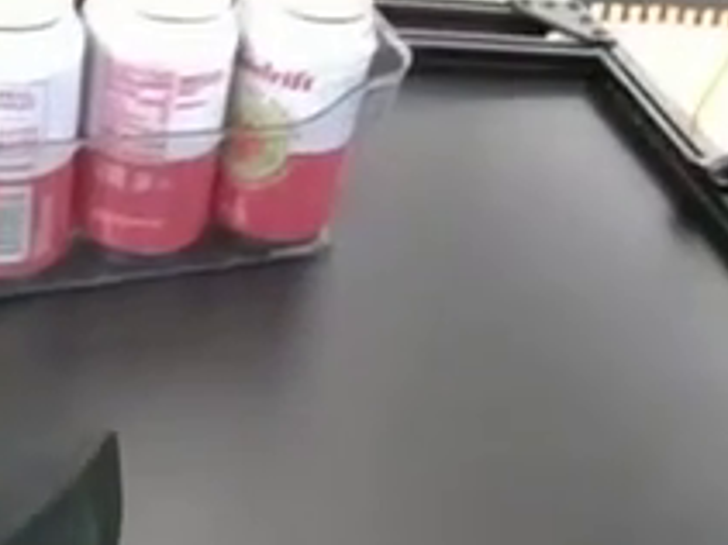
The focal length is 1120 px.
> Compute the depth of the point at (315, 388) in camera coordinates.
A. 5 cm
B. 11 cm
C. 49 cm
D. 23 cm
C. 49 cm
> Taking depth into account, what's the distance between the point at (184, 208) and the point at (539, 488)?
A. 63 cm
B. 29 cm
C. 43 cm
D. 20 cm
D. 20 cm
> Estimate the distance between the camera and the point at (539, 488).
A. 18 cm
B. 48 cm
C. 29 cm
B. 48 cm
> Estimate the camera's range to the point at (608, 60).
A. 687 cm
B. 162 cm
C. 79 cm
D. 334 cm
C. 79 cm
> How far from the camera would you say the point at (184, 208) is?
A. 51 cm
B. 94 cm
A. 51 cm
> Give me the range from the camera to the point at (319, 256).
A. 57 cm
B. 97 cm
C. 19 cm
D. 33 cm
A. 57 cm
